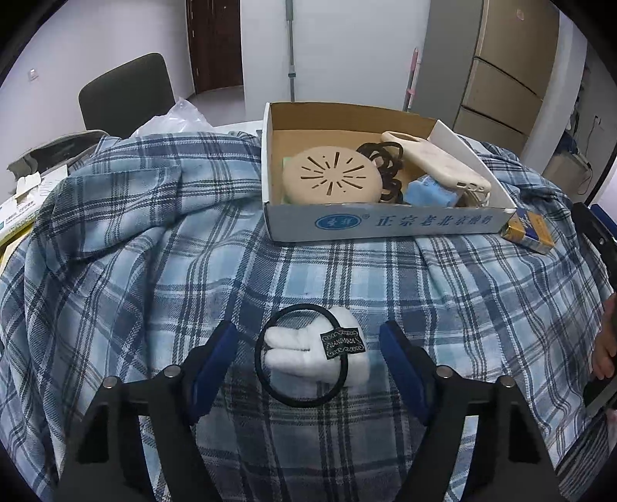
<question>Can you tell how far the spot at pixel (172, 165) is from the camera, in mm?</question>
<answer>157 millimetres.</answer>
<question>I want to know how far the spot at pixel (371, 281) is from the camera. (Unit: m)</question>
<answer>0.158 metres.</answer>
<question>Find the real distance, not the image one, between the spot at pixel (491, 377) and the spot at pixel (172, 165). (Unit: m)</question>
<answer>0.288 metres.</answer>
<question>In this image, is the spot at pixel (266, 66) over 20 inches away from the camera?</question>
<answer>Yes.</answer>
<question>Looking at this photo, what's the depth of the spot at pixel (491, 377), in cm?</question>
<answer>11.2 centimetres.</answer>
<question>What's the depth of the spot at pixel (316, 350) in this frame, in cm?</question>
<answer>10.5 centimetres.</answer>
